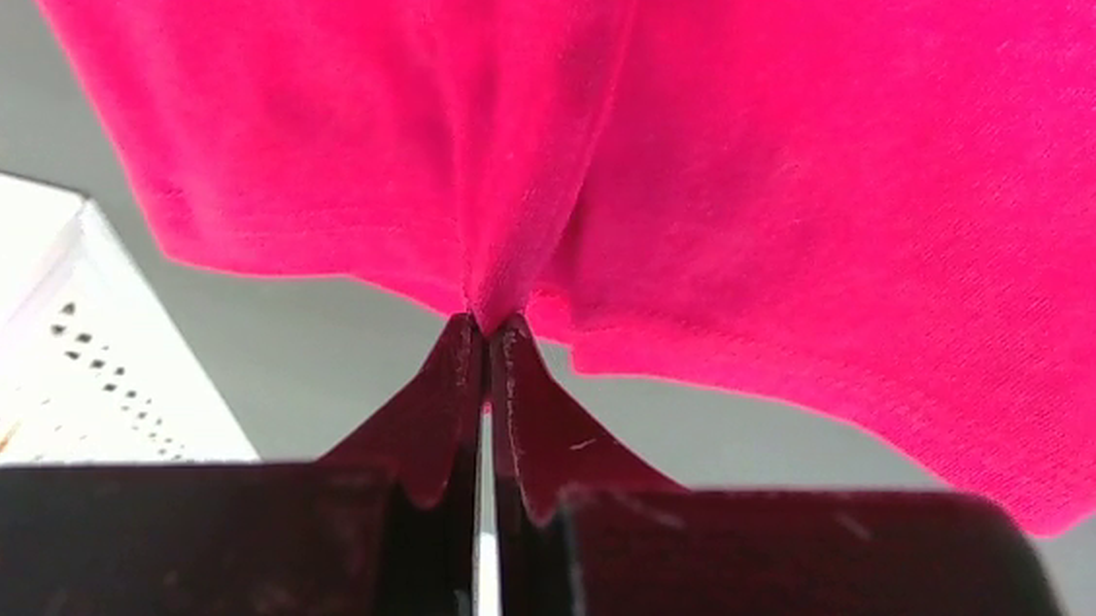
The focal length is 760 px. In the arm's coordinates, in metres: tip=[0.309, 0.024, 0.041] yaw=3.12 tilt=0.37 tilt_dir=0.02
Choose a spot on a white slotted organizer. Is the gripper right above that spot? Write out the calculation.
White slotted organizer: pixel (14, 341)
Where the gripper would land: (518, 269)
Offset right in the image: about -0.130 m
Offset up in the image: about -0.046 m
Image right, in the arm's axes = (cos(yaw), sin(yaw)) = (cos(3.12), sin(3.12)) = (-1.000, 0.022)
Image up, in the arm's axes = (-sin(yaw), cos(yaw)) = (-0.022, -1.000)
Move = offset right * image right + offset up * image up = -0.130 * (-1.000, 0.022) + (-0.046) * (-0.022, -1.000) = (0.131, 0.043) m
Target = tip + move = (0.309, 0.024) + (0.131, 0.043) = (0.440, 0.067) m
Length of the move = sqrt(0.131^2 + 0.043^2) = 0.138 m
Lined up (within 0.02 m)? 0.138 >= 0.02, so no
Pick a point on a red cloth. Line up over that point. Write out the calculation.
Red cloth: pixel (696, 65)
Where the gripper would land: (518, 269)
Offset right in the image: about 0.025 m
Offset up in the image: about 0.056 m
Image right, in the arm's axes = (cos(yaw), sin(yaw)) = (cos(3.12), sin(3.12)) = (-1.000, 0.022)
Image up, in the arm's axes = (-sin(yaw), cos(yaw)) = (-0.022, -1.000)
Move = offset right * image right + offset up * image up = 0.025 * (-1.000, 0.022) + 0.056 * (-0.022, -1.000) = (-0.026, -0.055) m
Target = tip + move = (0.309, 0.024) + (-0.026, -0.055) = (0.283, -0.031) m
Length of the move = sqrt((-0.026)^2 + (-0.055)^2) = 0.061 m
Lined up before the move (within 0.02 m)? 0.061 >= 0.02, so no
